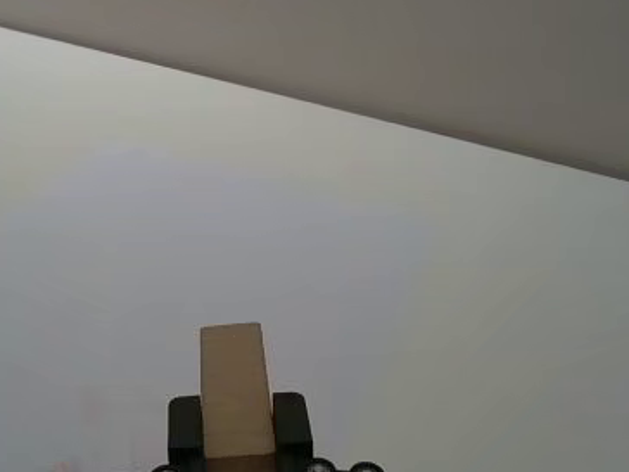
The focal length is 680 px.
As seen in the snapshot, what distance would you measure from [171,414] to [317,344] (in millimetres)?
144

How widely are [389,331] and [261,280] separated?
0.065m

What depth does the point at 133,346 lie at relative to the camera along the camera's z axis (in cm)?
28.3

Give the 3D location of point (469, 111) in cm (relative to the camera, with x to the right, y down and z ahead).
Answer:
(10.2, -8.4, 47.7)

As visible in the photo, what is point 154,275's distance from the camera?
1.057ft

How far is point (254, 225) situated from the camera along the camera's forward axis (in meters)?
0.369

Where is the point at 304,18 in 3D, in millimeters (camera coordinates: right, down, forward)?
(-7, -151, 478)

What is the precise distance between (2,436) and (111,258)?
11.3cm

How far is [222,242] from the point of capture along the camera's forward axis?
1.157 ft

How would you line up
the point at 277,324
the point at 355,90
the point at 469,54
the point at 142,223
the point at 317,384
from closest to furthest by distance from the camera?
the point at 317,384, the point at 277,324, the point at 142,223, the point at 469,54, the point at 355,90

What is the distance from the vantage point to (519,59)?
1.468ft

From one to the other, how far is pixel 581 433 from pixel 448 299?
0.084 m

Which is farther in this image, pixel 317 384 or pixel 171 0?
pixel 171 0

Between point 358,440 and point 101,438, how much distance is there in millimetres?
97

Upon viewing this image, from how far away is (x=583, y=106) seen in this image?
0.451 metres

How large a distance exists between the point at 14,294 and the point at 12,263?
0.075ft

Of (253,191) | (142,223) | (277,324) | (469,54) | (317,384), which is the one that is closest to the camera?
(317,384)

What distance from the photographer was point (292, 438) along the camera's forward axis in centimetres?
15.8

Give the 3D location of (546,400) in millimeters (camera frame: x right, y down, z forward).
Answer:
(95, 68, 297)

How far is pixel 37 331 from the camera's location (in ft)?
0.917

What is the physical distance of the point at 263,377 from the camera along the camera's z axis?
0.569 ft

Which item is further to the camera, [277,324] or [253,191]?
[253,191]

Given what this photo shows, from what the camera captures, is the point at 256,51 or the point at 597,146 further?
the point at 256,51
